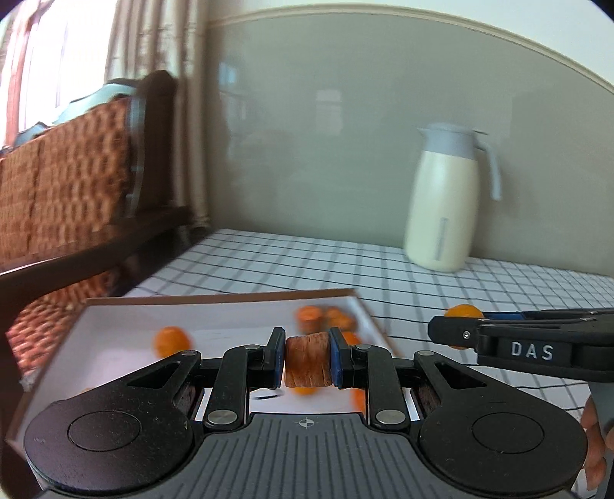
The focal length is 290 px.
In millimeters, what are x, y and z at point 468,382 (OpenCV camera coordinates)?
(50, 37, 73)

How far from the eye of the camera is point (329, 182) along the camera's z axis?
61.7 centimetres

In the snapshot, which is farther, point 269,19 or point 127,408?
point 269,19

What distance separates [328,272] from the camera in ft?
1.58

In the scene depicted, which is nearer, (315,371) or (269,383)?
(269,383)

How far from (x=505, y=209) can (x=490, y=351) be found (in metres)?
0.59

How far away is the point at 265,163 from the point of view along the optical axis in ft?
2.07

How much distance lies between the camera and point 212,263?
0.50 m

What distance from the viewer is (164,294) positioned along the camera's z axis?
38.8 cm

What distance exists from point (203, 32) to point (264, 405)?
772 mm

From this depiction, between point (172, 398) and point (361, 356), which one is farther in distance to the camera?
point (361, 356)

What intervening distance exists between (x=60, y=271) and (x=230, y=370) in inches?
15.24

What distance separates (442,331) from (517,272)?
0.51m

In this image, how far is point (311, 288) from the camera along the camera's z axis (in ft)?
1.41

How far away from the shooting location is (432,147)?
0.44 m

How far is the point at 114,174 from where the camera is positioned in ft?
1.60

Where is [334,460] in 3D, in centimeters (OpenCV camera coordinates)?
(0.6, 3.9, 4.8)
